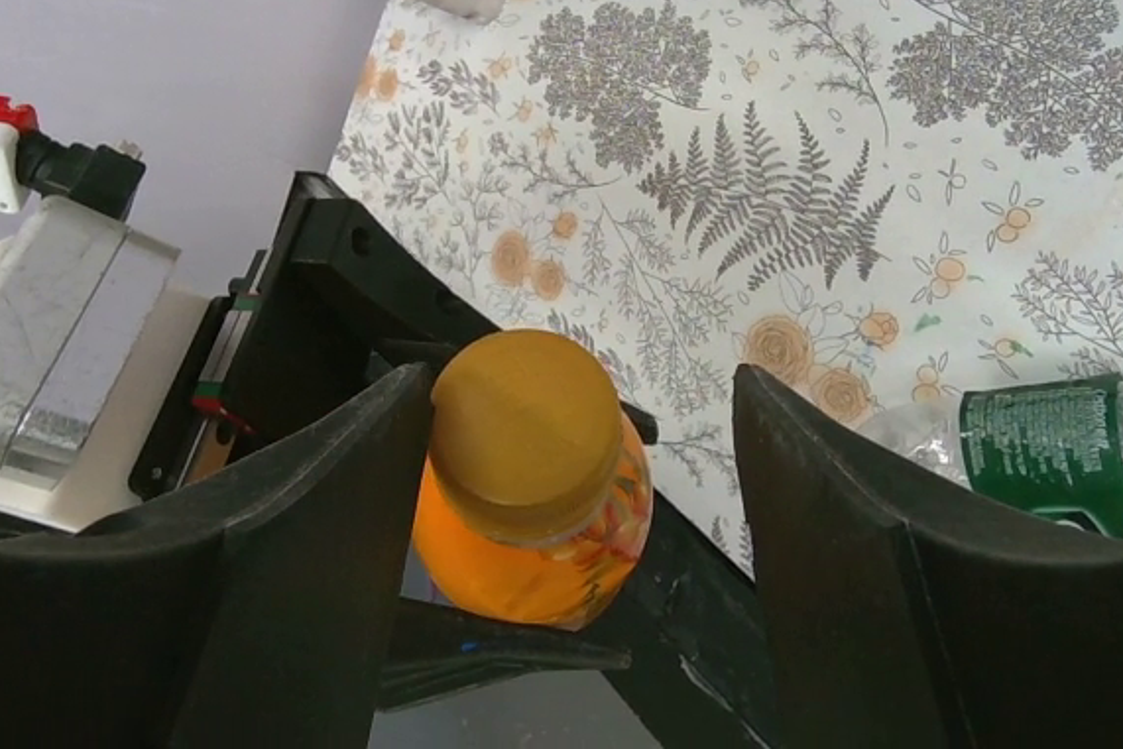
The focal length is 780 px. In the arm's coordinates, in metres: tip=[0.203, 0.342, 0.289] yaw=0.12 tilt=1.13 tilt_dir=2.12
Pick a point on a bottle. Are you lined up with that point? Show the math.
Bottle: pixel (535, 484)
Spot straight below the gripper: (600, 384)
Gap right in the image ≈ -0.005 m
Gap up in the image ≈ -0.019 m
Image right, in the arm's axes = (cos(yaw), sin(yaw)) = (cos(0.12), sin(0.12)) = (0.993, 0.120)
Image up, in the arm's axes = (-sin(yaw), cos(yaw)) = (-0.120, 0.993)
Move = gap right · image right + gap up · image up = -0.005 · (0.993, 0.120) + (-0.019) · (-0.120, 0.993) = (-0.003, -0.019) m
Goal = tip + move = (0.203, 0.342) + (-0.003, -0.019) = (0.200, 0.323) m
Length of the move = √((-0.003)² + (-0.019)²) = 0.019 m
Lined up (within 0.02 m)? 0.019 < 0.02, so yes
